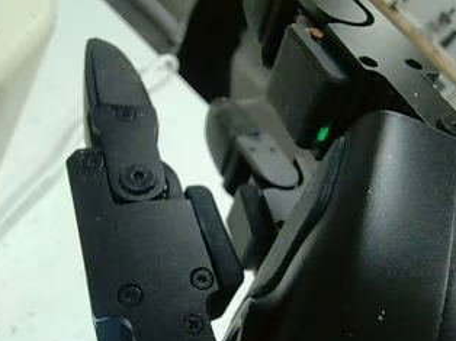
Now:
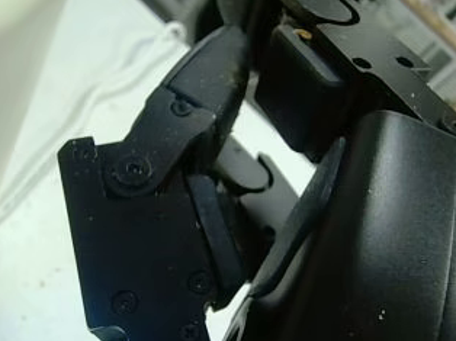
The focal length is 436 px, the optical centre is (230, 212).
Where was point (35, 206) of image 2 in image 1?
[11, 247]
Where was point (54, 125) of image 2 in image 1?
[38, 159]
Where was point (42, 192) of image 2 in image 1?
[19, 231]
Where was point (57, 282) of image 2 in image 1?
[29, 327]
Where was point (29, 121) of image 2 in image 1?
[12, 157]
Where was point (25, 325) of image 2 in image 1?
out of view
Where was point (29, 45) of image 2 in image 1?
out of view
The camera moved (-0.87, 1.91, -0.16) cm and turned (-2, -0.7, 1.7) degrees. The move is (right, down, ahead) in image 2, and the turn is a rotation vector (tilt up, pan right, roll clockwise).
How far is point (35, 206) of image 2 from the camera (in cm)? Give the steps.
In image 1: (11, 247)
Lens distortion: small
Without the rotation = (11, 247) rotated by (2, 0.7, -1.7) degrees = (19, 238)
Disparity in y = 238 − 206 = 32 px
Pixels from centre = 238 − 212 = 26 px
Depth = (focal length × move down − pixels from centre × move ahead) ÷ disparity = (436 × 1.91 − 26 × (-0.16)) ÷ 32 = (832.76 − (-4.16)) ÷ 32 = 836.92 ÷ 32 = 26.2 cm
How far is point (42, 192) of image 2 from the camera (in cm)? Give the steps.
In image 1: (19, 231)
Lens distortion: small
Without the rotation = (19, 231) rotated by (2, 0.7, -1.7) degrees = (26, 222)
Disparity in y = 222 − 192 = 30 px
Pixels from centre = 222 − 212 = 10 px
Depth = (focal length × move down − pixels from centre × move ahead) ÷ disparity = (436 × 1.91 − 10 × (-0.16)) ÷ 30 = (832.76 − (-1.6)) ÷ 30 = 834.36 ÷ 30 = 27.8 cm
